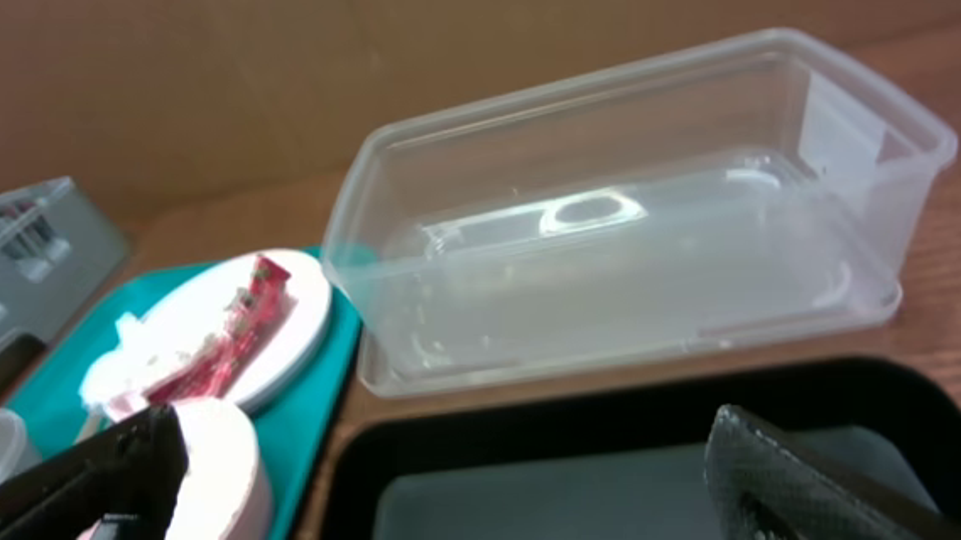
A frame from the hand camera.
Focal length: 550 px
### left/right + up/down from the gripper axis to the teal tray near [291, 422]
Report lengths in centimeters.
10.1 to the left, 19.0 down

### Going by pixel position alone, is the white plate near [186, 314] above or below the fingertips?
above

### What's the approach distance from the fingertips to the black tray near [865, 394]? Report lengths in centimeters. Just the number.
12.2

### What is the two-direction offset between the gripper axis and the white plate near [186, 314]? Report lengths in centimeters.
22.8 to the left, 19.4 down

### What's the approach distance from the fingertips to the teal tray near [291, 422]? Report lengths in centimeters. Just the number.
20.3

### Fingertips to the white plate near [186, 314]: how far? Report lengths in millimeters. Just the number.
450

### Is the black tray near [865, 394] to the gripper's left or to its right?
right

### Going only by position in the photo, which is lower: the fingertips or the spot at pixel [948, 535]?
the spot at pixel [948, 535]

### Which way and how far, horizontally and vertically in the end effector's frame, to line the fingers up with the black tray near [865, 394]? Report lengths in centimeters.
18.9 to the right, 9.5 down

